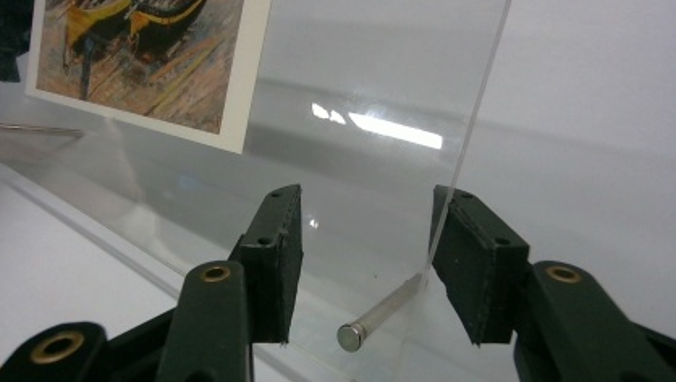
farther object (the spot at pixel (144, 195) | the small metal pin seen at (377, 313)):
the spot at pixel (144, 195)
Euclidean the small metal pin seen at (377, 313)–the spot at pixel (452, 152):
10.2 cm
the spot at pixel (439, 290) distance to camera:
15.5 cm
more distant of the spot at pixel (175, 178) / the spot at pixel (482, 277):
the spot at pixel (175, 178)
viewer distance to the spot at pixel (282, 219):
8.7 cm
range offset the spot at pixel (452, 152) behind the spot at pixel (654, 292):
6.3 cm
